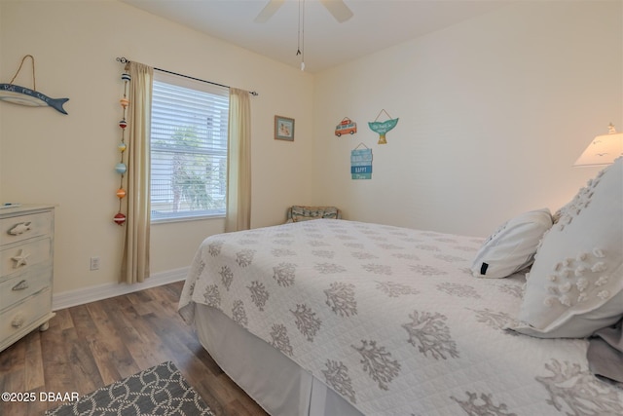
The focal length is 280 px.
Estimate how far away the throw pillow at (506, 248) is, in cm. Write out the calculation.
Edge pixels: (473, 275), (549, 210)
Real span ≈ 39.3 cm
Span in pixels = √((549 − 473)² + (275 − 210)²) = 100 px
Depth = focal length × real span / span in pixels = 280 × 39.3 / 100 = 110.0 cm
